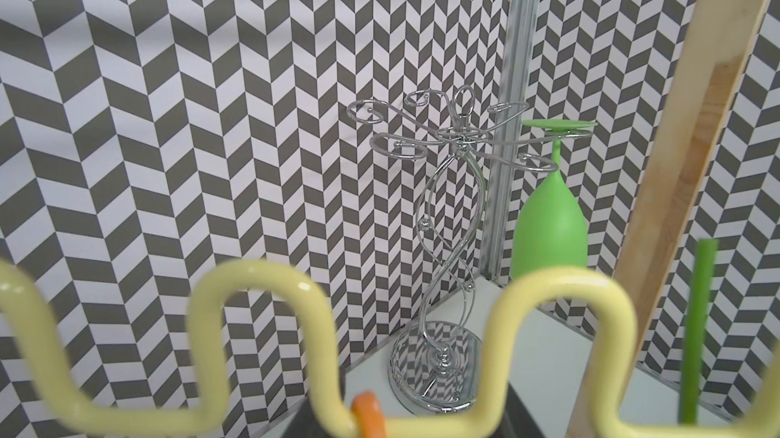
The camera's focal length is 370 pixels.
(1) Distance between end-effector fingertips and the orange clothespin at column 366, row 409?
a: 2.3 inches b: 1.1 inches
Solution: b
